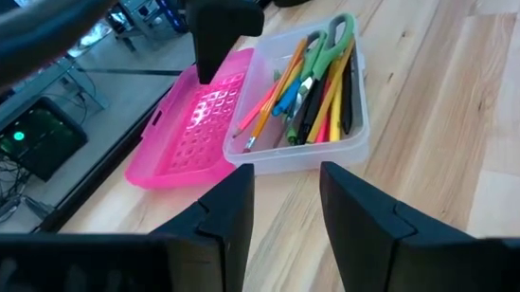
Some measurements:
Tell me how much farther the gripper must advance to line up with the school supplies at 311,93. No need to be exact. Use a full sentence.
Counting only the direction the gripper points, the school supplies at 311,93 is ahead of the jaw tips by 21 centimetres.

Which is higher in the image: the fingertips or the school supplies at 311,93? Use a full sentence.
The school supplies at 311,93 is higher in the image.

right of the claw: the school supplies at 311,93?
yes

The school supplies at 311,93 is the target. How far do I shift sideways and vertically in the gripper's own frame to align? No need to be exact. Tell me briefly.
Move 4 centimetres right and 2 centimetres down.

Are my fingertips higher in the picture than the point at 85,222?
Yes.

